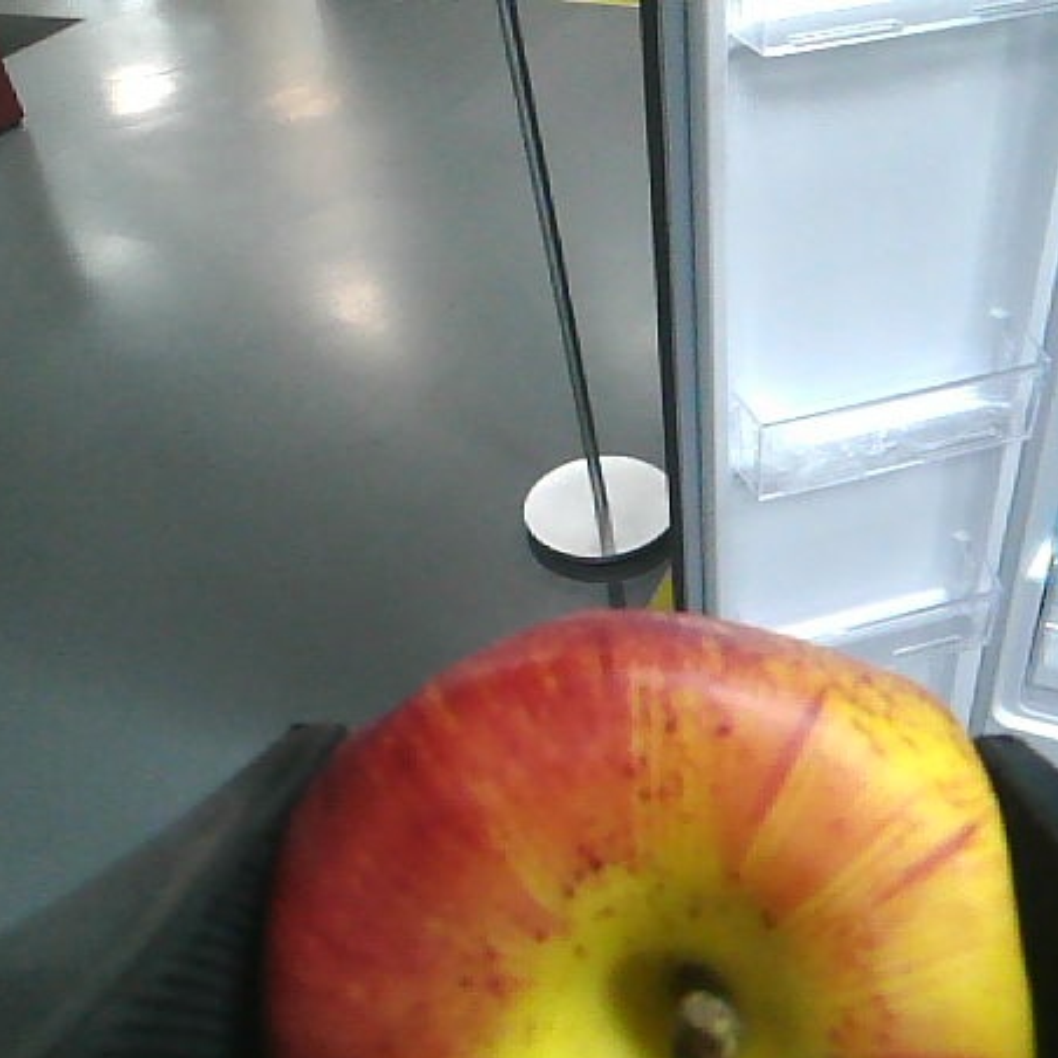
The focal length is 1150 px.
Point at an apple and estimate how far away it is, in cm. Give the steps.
Pixel: (656, 867)
Opposite edges: (279, 867), (1007, 867)
Span in pixels = 1007 − 279 = 728 px
Actual span ≈ 5.9 cm
Depth = focal length × actual span ÷ span in pixels = 1150 × 5.9 ÷ 728 = 9.3 cm
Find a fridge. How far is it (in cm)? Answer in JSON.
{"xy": [1035, 282], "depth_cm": 100.9}
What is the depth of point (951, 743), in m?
0.100
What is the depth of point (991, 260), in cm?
101.5
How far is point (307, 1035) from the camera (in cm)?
9.0
